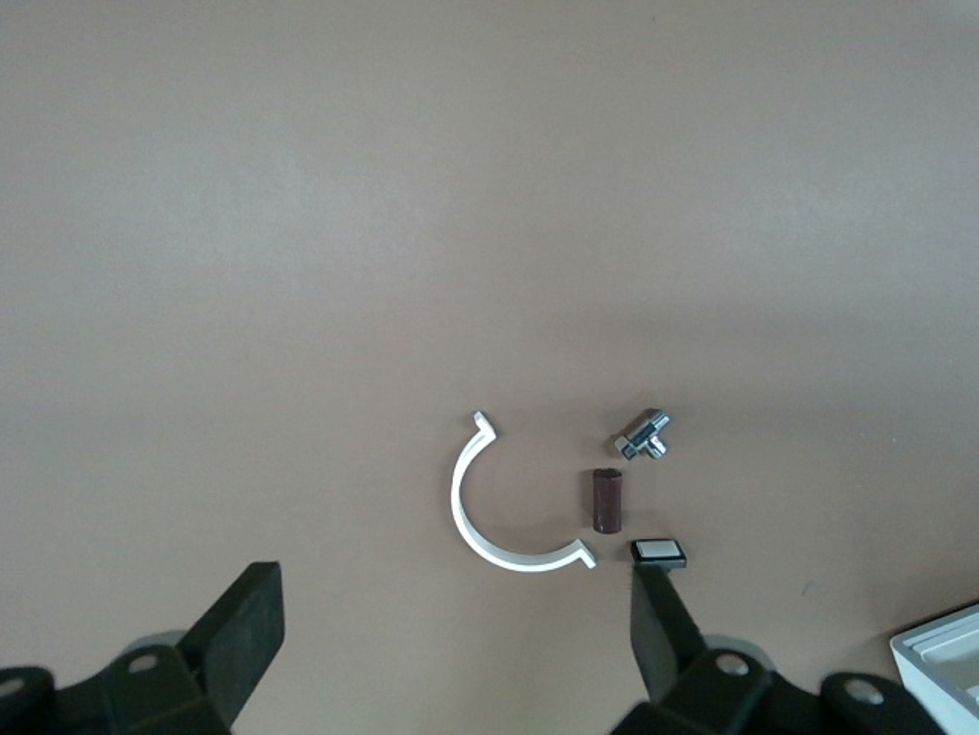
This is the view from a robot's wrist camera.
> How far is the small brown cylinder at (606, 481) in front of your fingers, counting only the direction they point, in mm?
~420 millimetres.
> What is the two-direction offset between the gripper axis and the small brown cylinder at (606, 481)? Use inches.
Right 4.8 inches and down 3.2 inches.
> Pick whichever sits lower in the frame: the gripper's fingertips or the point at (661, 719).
The point at (661, 719).
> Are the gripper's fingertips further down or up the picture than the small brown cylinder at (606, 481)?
Down.
